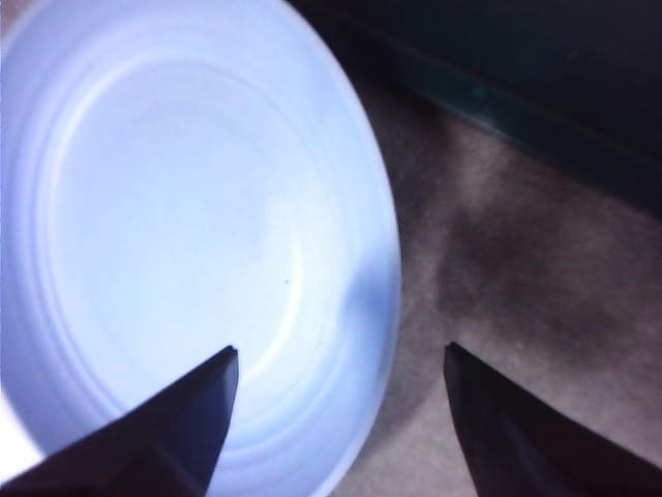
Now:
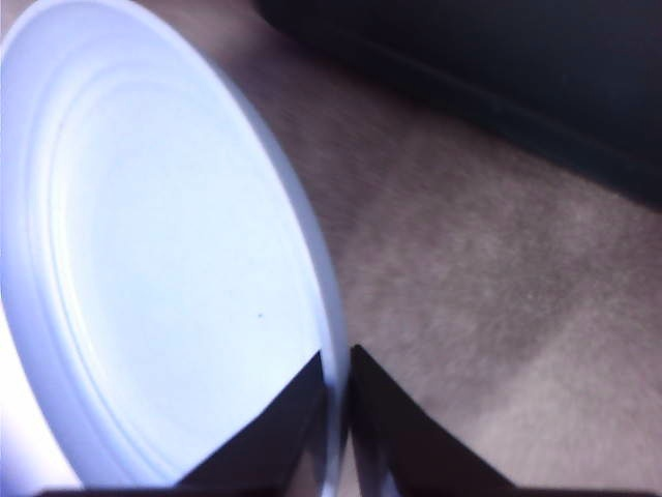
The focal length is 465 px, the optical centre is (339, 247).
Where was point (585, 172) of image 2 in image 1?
[596, 184]
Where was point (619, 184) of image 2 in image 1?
[642, 203]
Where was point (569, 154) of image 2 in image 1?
[574, 158]
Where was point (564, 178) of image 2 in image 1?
[566, 190]
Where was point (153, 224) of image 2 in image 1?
out of view
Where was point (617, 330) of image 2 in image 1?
[629, 397]
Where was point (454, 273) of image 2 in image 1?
[420, 309]
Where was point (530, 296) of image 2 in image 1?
[516, 344]
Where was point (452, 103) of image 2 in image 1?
[416, 82]
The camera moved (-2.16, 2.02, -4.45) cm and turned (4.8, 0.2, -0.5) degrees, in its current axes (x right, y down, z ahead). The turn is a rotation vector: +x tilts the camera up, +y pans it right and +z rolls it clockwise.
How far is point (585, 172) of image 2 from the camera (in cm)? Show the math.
In image 1: (596, 184)
Lens distortion: small
Corrected for the turn = (596, 184) rotated by (-4.8, -0.2, 0.5) degrees = (592, 226)
Parallax in y = 226 - 172 = 54 px
Pixels from centre = 226 - 247 = -21 px
Depth = (focal length × move down - pixels from centre × move ahead) / parallax = (465 × 2.02 - (-21) × (-4.45)) / 54 = (939.3 - 93.45) / 54 = 845.85 / 54 = 15.7 cm
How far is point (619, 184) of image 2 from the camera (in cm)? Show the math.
In image 1: (642, 203)
Lens distortion: small
Corrected for the turn = (642, 203) rotated by (-4.8, -0.2, 0.5) degrees = (639, 245)
Parallax in y = 245 - 184 = 61 px
Pixels from centre = 245 - 247 = -2 px
Depth = (focal length × move down - pixels from centre × move ahead) / parallax = (465 × 2.02 - (-2) × (-4.45)) / 61 = (939.3 - 8.9) / 61 = 930.4 / 61 = 15.3 cm
